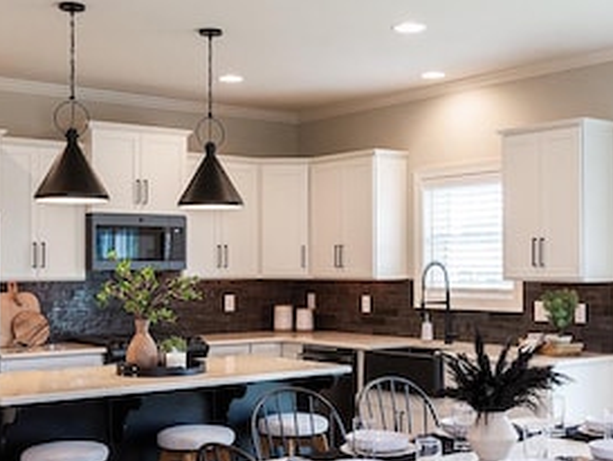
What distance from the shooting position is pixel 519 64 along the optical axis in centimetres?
586

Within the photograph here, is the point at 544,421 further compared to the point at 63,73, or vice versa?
the point at 63,73

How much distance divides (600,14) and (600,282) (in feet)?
5.04

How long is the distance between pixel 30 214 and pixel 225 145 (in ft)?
6.08

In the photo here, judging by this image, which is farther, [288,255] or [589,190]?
[288,255]

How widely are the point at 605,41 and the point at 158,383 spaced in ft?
10.00

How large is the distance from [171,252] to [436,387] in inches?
88.9

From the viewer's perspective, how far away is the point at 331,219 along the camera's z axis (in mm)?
7137

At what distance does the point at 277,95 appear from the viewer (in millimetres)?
7094

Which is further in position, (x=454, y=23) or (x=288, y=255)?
(x=288, y=255)

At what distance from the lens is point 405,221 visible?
269 inches

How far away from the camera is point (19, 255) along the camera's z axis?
20.3 feet

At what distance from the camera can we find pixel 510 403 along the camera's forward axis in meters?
2.99

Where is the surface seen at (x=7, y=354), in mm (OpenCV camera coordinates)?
(-1788, 747, 5853)

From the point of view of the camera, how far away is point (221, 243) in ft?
23.7

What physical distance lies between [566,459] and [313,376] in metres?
2.08

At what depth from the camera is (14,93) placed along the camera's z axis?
6557mm

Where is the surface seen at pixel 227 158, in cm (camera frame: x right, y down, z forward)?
(-58, -53, 724)

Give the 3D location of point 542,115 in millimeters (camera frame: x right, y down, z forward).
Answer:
(1463, -708, 5866)

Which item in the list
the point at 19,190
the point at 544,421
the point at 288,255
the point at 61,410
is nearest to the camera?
the point at 544,421

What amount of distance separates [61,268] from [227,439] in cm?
238

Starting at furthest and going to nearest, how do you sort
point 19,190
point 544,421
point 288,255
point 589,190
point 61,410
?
1. point 288,255
2. point 19,190
3. point 589,190
4. point 61,410
5. point 544,421

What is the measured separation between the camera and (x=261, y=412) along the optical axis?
4.92m
